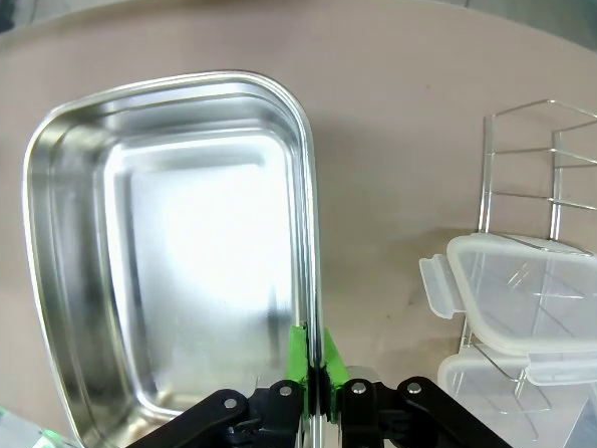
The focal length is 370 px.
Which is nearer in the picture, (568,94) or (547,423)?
(568,94)

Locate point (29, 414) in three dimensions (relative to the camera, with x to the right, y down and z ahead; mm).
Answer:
(-466, 327, 448)

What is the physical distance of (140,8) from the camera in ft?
1.071

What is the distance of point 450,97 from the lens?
29.1 cm

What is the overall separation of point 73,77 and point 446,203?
42.6 centimetres

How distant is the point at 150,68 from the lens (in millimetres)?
334

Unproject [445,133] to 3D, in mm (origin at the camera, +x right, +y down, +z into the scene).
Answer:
(128, -80, 295)

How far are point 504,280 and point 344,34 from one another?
10.48 inches

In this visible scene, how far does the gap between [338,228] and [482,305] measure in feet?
0.506

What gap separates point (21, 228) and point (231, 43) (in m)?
0.362

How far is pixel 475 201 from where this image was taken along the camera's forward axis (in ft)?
0.978

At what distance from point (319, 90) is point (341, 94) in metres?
0.020

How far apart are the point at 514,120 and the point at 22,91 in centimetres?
57.5

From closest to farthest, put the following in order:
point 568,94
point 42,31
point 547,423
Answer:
point 568,94
point 547,423
point 42,31

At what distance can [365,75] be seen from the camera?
301 mm

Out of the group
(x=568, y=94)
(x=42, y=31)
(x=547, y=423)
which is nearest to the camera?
(x=568, y=94)

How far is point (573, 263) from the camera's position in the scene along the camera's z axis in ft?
0.934

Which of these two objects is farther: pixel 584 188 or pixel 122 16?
pixel 122 16

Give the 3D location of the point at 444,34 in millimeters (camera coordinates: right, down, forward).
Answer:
(133, -171, 283)

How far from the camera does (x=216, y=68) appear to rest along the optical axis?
1.058ft

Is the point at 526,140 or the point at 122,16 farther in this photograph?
the point at 122,16

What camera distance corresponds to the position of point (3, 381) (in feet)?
1.480

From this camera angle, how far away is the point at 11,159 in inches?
15.12
